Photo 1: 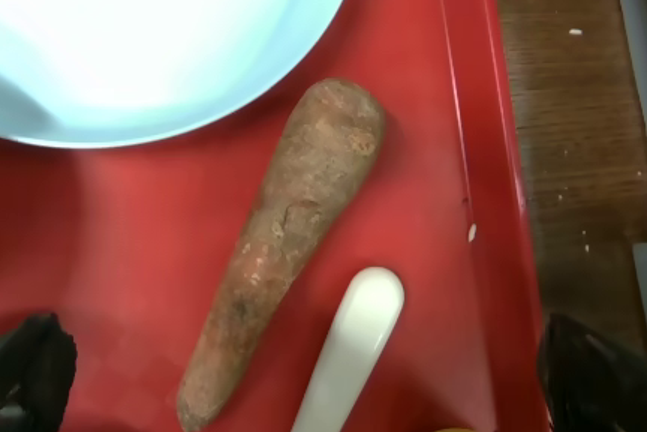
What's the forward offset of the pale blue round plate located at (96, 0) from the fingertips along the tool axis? 110 mm
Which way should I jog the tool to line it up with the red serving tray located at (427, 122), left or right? right
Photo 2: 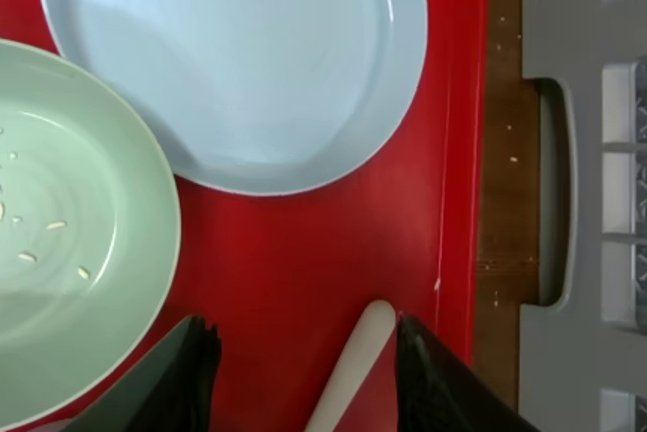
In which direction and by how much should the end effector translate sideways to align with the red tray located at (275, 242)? left: 15 mm
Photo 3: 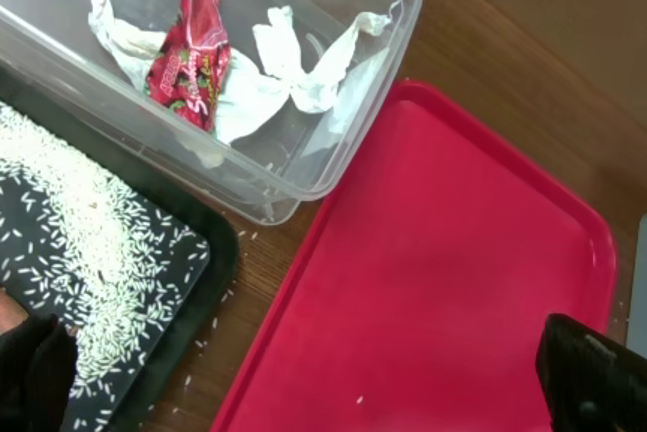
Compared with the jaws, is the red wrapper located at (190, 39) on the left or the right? left
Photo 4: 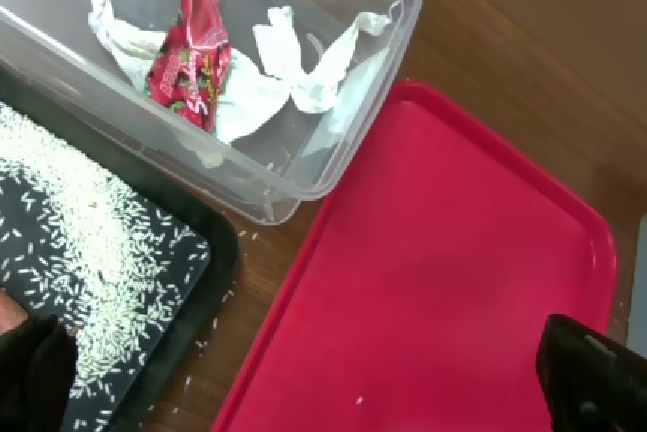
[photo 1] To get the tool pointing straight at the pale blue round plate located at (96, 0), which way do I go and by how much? left: 74 mm; up: 50 mm
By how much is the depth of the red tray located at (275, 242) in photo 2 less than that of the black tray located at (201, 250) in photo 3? 99 mm
